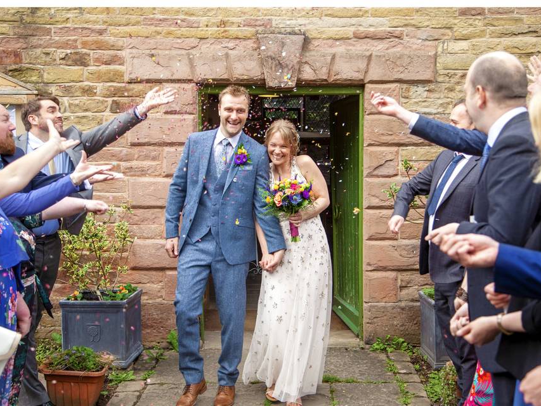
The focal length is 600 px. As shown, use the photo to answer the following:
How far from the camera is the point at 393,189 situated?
231 inches

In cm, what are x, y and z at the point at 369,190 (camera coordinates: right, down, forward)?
(100, -12, 606)

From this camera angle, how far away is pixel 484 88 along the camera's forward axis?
2541 millimetres

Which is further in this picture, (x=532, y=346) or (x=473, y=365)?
(x=473, y=365)

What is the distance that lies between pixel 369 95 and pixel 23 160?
398 centimetres

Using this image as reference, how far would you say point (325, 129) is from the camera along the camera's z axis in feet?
30.1

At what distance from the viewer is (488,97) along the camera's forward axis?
253 centimetres

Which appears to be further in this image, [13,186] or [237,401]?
[237,401]

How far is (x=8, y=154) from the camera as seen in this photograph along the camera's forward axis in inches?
148

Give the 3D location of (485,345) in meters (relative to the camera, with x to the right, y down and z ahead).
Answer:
(0.94, 0.62, 2.63)

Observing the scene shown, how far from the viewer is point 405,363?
5622 mm

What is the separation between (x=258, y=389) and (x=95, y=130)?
2.48m

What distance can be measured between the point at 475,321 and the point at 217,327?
4.86 metres

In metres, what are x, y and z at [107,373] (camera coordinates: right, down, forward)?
(-1.40, 1.47, 5.19)

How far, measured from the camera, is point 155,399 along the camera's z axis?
472 centimetres

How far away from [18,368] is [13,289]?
0.83 m

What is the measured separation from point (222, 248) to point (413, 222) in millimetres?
2391

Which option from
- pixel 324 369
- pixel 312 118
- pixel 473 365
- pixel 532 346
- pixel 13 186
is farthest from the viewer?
pixel 312 118

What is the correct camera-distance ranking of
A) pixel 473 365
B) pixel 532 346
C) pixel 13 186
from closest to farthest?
pixel 532 346
pixel 13 186
pixel 473 365

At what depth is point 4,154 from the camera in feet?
12.2

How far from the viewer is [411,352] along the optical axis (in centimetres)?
592

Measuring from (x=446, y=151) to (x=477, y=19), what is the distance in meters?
2.18

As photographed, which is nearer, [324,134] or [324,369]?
[324,369]
